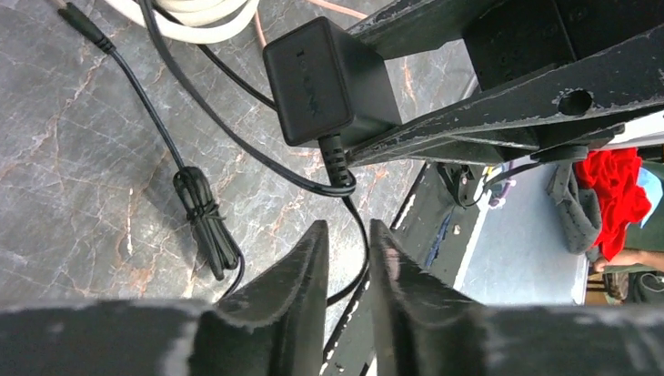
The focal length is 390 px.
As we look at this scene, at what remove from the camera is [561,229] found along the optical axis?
2.322 feet

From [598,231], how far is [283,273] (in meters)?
0.75

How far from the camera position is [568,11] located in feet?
0.44

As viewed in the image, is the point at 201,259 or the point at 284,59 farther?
the point at 201,259

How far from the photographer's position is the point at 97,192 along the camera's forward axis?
193 millimetres

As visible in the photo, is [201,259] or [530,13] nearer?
[530,13]

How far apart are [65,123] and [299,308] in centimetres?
16.4

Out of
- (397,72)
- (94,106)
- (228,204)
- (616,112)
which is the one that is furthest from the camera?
(397,72)

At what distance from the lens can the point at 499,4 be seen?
0.493 ft

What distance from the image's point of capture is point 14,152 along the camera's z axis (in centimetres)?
17.2

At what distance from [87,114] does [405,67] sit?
0.29 meters

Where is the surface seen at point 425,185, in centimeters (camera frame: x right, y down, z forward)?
(9.6, -0.3, 39.8)

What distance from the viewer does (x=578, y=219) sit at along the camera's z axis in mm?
663

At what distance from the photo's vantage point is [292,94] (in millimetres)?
122

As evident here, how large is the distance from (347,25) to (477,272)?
1.028ft

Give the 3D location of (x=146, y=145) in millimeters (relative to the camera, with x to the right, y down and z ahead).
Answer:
(-97, -23, 210)

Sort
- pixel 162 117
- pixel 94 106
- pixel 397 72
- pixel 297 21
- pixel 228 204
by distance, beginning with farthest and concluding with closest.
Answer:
pixel 397 72 → pixel 297 21 → pixel 228 204 → pixel 162 117 → pixel 94 106

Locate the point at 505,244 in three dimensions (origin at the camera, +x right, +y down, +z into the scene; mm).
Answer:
(237, 77, 525)

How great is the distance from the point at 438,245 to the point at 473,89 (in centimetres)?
22.2

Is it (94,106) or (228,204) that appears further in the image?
(228,204)

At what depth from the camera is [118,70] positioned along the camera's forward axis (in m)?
0.20

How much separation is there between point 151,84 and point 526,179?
564mm

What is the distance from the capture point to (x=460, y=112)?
0.13m
